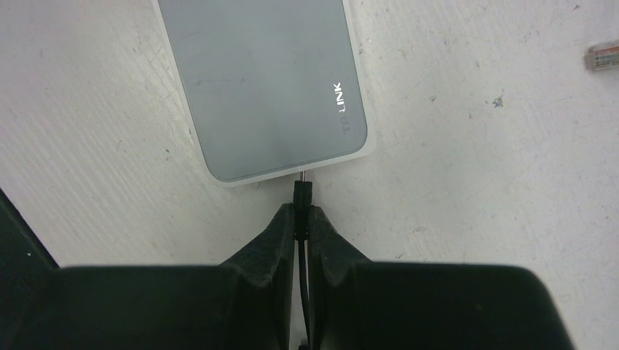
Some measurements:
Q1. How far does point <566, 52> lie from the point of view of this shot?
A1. 5.6 in

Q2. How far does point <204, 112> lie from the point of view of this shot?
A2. 5.0 in

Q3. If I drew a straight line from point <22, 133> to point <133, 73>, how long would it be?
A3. 2.3 in

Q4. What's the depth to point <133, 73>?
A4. 5.4 in

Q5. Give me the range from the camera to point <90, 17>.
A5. 5.2 in

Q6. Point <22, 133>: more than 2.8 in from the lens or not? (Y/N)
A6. Y

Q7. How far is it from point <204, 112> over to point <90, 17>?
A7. 2.6 in

